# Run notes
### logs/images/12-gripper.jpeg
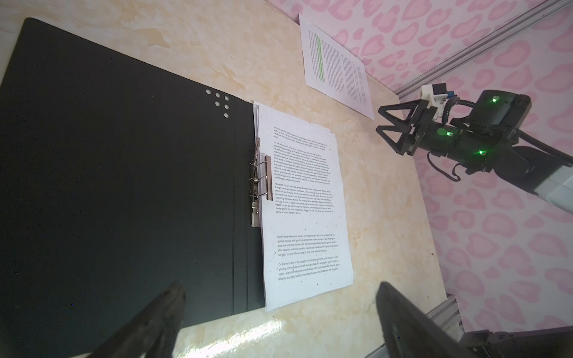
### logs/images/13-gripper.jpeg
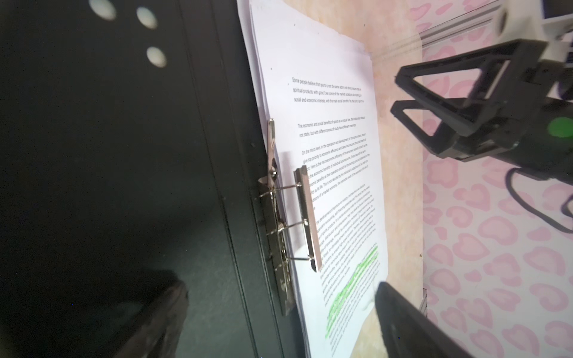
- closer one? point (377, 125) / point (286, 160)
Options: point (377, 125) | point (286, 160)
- point (286, 160)
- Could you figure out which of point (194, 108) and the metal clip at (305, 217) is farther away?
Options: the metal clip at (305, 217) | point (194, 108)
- the metal clip at (305, 217)
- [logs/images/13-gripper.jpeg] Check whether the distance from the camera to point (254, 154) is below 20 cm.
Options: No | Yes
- Yes
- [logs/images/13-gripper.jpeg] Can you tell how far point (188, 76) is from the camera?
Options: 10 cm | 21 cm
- 10 cm
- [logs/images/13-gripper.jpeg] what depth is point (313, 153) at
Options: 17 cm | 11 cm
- 17 cm
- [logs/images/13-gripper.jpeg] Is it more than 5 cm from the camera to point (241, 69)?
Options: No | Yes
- Yes
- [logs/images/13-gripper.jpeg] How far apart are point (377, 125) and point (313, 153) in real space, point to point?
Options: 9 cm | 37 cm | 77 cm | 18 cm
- 18 cm
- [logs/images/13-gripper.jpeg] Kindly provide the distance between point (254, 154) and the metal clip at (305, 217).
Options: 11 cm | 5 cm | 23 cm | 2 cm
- 5 cm
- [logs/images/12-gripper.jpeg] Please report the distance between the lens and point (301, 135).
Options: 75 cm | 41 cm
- 41 cm
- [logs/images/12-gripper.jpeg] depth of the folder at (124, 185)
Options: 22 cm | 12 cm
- 22 cm
